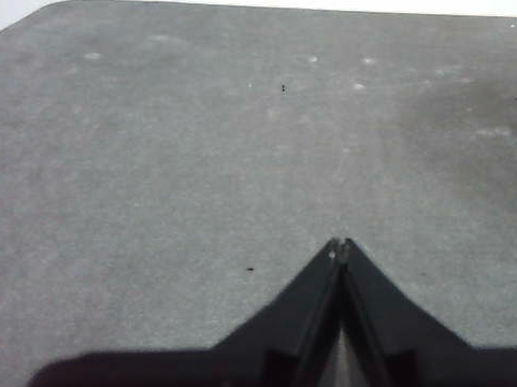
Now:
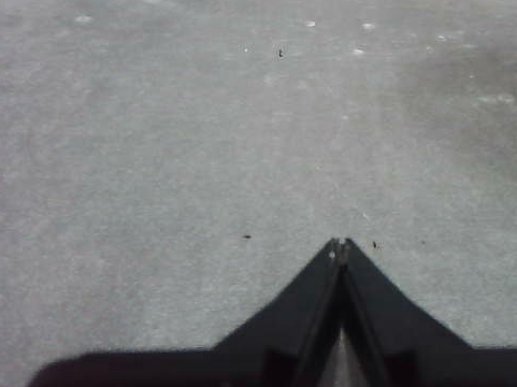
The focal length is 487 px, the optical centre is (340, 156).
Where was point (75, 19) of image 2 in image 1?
[85, 56]
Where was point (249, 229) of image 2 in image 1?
[252, 261]
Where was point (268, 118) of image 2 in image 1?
[271, 152]
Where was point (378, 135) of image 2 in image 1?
[379, 168]
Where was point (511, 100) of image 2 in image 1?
[508, 133]
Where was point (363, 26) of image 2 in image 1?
[364, 61]
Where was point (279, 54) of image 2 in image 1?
[282, 89]
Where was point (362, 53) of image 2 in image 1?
[363, 87]
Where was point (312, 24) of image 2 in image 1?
[314, 59]
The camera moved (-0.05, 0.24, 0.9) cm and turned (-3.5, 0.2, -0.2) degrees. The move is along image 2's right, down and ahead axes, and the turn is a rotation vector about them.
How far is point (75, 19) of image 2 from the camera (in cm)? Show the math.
In image 1: (85, 56)
Lens distortion: small
Without the rotation = (85, 56) rotated by (3.5, -0.2, 0.2) degrees = (79, 23)
Parallax in x = 79 - 75 = 4 px, too small to triangulate
Depth ~ 50.9 cm
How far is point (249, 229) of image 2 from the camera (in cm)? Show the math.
In image 1: (252, 261)
Lens distortion: small
Without the rotation = (252, 261) rotated by (3.5, -0.2, 0.2) degrees = (251, 230)
Parallax in x = 251 - 249 = 2 px, too small to triangulate
Depth ~ 28.0 cm
